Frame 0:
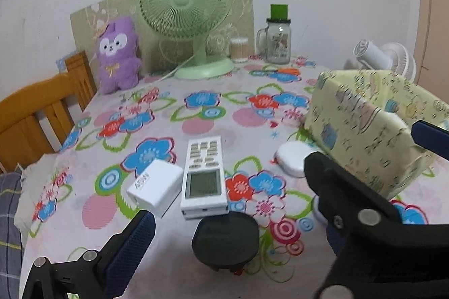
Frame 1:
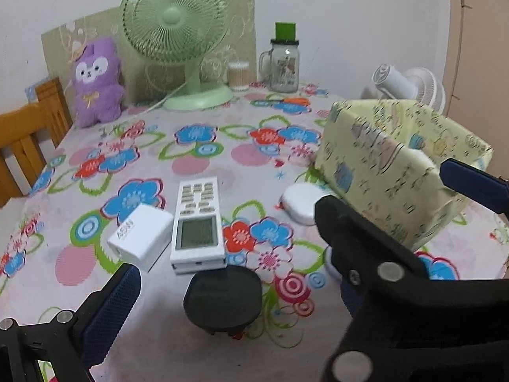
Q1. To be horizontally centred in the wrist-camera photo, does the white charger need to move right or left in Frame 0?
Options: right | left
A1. right

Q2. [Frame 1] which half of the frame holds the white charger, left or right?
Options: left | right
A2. left

